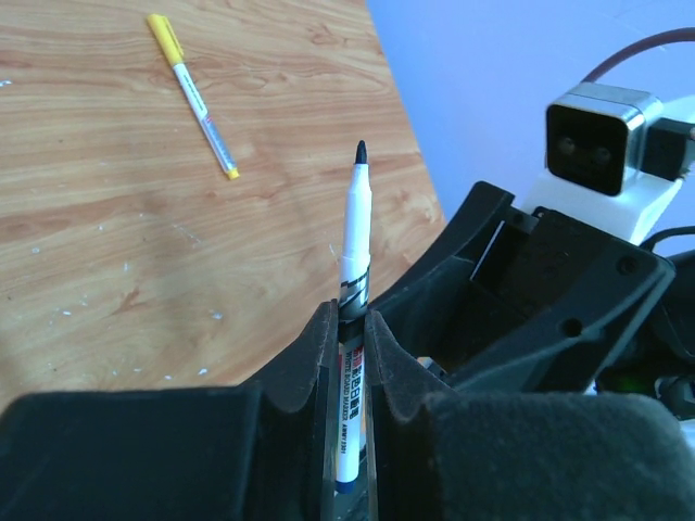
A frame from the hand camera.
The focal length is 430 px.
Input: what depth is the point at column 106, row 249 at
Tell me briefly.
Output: The depth is 27.4 cm.
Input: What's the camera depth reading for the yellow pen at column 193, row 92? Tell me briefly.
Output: Its depth is about 34.6 cm.
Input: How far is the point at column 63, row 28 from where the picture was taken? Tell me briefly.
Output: About 28.5 cm.
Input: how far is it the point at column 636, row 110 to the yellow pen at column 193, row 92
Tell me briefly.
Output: Around 31.3 cm, point to point.
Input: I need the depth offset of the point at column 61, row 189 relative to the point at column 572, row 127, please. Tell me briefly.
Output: It's 7.2 cm farther away.
